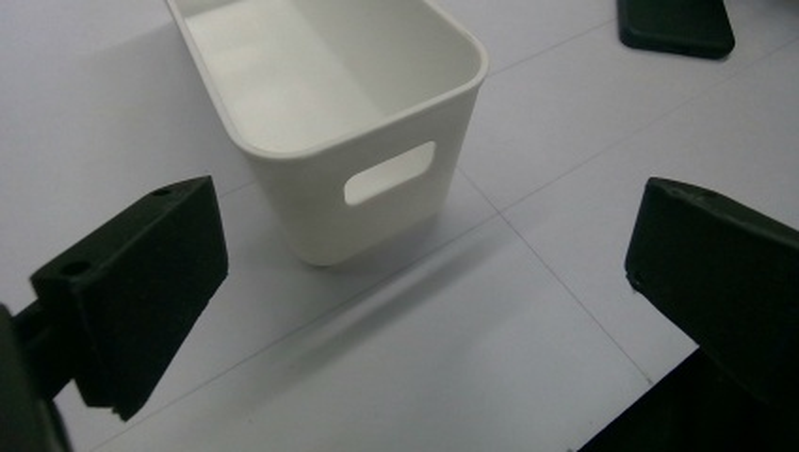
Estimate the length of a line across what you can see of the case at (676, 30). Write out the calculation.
Physical size ~ 8.3 cm
Edge pixels: (619, 30), (732, 30)
Size in the image = 732 - 619 = 113 px
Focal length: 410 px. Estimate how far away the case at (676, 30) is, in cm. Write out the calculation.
Distance = focal length * physical size / size in the image = 410 * 8.3 / 113 = 30.1 cm
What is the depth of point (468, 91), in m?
0.144
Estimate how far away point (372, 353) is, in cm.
18.7
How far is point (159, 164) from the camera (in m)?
0.244
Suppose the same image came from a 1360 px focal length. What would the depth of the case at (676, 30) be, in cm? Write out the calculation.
Distance = focal length * physical size / size in the image = 1360 * 8.3 / 113 = 99.9 cm
